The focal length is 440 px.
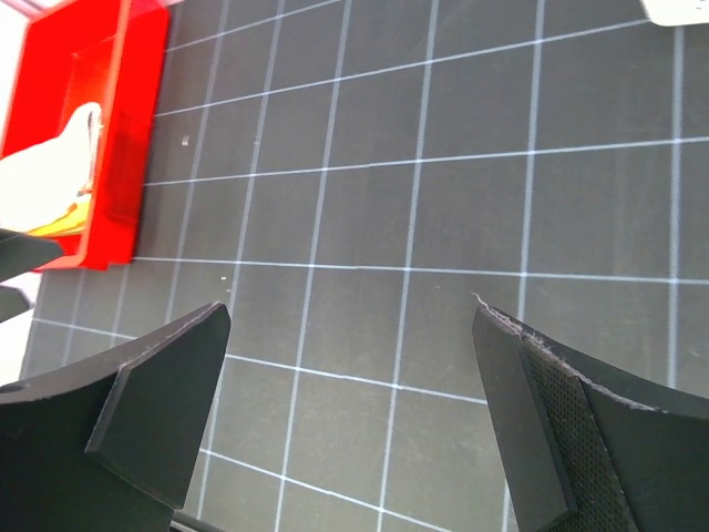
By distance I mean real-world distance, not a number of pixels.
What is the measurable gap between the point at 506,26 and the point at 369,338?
0.326 meters

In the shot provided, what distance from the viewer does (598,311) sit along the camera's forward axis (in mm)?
332

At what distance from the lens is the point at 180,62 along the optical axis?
0.639 metres

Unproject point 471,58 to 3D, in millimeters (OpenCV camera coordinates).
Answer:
(112, -203, 421)

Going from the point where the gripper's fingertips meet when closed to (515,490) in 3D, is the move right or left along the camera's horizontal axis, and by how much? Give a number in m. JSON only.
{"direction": "right", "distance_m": 0.044}

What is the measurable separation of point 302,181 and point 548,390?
42.7 cm

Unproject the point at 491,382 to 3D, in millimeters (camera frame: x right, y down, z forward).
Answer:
(42, 36, 134)

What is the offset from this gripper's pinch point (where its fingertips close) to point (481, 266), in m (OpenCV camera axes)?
(0.113, -0.017, 0.231)

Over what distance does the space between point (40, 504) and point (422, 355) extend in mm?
344

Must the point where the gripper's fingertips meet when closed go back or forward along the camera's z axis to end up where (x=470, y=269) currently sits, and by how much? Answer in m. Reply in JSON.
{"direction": "forward", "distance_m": 0.236}

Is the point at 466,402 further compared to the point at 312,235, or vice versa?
the point at 312,235

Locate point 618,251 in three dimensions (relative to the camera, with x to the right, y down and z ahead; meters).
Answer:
(0.203, -0.011, 0.334)

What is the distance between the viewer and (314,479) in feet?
1.373

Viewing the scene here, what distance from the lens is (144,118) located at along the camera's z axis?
0.621m

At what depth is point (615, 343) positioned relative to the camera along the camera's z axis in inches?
12.75

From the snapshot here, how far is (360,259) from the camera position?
438 mm

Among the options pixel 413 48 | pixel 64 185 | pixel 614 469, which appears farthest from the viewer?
pixel 64 185

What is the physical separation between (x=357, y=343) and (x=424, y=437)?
10.5 centimetres

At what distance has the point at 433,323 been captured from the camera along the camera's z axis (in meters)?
0.391

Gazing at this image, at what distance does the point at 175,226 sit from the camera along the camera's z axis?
0.578 metres

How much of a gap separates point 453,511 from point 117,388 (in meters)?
0.350

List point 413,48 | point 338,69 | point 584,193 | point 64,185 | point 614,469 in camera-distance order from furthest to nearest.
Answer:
point 64,185, point 338,69, point 413,48, point 584,193, point 614,469

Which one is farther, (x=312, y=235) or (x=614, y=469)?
(x=312, y=235)

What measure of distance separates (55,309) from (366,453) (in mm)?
563

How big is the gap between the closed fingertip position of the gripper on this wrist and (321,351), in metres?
0.300

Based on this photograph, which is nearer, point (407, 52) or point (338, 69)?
point (407, 52)

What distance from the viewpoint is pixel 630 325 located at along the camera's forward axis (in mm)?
321
